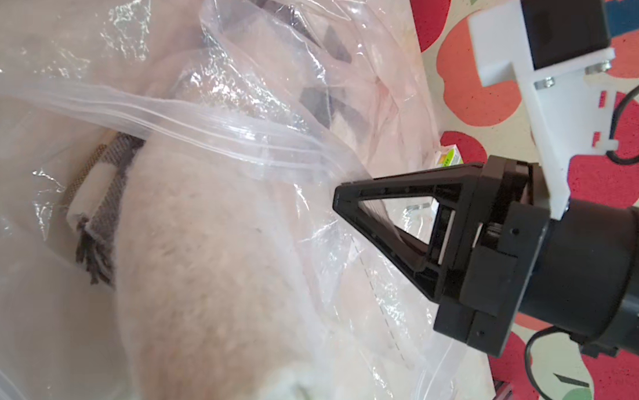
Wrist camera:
Prompt: If I'm looking through this camera, how far away is point (443, 219)?
Response: approximately 8.6 inches

Prompt: If I'm looking through this camera, how far away is point (595, 117)?
Response: approximately 7.5 inches

Prompt: If I'm looking through this camera, how far away is point (497, 263)?
Response: approximately 7.0 inches

